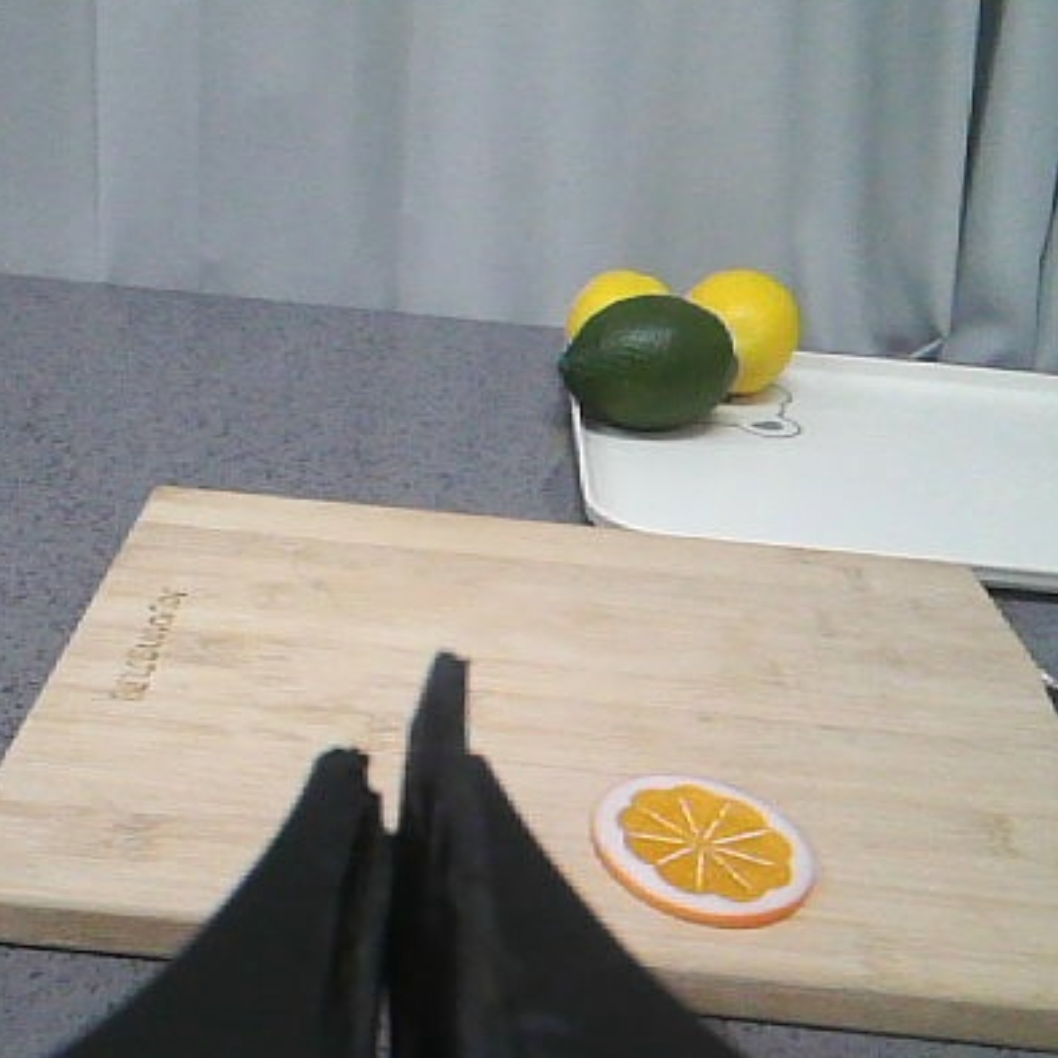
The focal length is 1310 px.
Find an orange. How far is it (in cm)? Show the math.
Location: (691, 847)
Edge pixels: (594, 815), (811, 887)
Apparent size = sqrt((811 - 594)^2 + (887 - 815)^2) = 229 px
Physical size ≈ 5.9 cm
Depth = focal length * physical size / apparent size = 1310 * 5.9 / 229 = 33.8 cm
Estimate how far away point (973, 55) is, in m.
0.755
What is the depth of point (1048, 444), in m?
0.716
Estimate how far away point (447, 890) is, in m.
0.097
